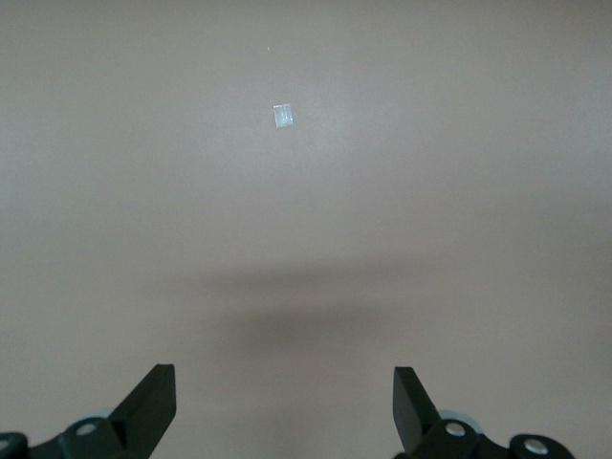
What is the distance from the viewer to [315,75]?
1.672 ft

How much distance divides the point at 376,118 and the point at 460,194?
0.165m

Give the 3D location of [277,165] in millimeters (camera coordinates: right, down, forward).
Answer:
(-44, -96, 529)

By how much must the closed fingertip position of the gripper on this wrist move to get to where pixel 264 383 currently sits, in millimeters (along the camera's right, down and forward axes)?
(-60, 174, 416)

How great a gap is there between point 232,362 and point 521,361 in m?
0.454

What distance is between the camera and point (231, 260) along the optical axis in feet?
1.803

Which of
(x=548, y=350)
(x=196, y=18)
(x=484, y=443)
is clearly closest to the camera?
(x=484, y=443)

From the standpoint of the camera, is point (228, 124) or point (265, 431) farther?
point (265, 431)

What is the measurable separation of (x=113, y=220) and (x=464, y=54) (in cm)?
55.0

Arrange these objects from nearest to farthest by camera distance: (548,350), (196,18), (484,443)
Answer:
(484,443) < (196,18) < (548,350)

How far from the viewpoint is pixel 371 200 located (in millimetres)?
538

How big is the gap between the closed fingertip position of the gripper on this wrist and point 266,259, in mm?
390

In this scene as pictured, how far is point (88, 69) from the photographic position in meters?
0.504

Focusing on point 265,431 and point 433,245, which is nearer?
point 433,245

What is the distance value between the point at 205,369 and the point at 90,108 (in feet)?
1.368

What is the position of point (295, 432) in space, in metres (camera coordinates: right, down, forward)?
(-0.023, 0.321, 0.595)

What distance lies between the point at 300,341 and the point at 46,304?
390 millimetres

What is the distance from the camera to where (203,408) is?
0.586m

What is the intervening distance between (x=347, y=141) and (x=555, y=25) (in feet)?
1.056

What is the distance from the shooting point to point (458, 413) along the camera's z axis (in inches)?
23.36

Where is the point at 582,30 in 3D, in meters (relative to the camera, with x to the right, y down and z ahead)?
(0.374, -0.278, 0.504)

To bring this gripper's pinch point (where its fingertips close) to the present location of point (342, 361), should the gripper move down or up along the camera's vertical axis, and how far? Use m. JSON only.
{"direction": "down", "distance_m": 0.138}

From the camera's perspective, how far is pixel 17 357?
0.569 metres

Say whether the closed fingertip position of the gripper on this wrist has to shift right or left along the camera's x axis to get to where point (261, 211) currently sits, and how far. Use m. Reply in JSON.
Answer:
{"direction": "left", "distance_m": 0.058}

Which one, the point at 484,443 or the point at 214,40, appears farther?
the point at 214,40

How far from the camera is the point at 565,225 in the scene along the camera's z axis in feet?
1.796

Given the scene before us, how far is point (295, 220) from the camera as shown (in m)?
0.541
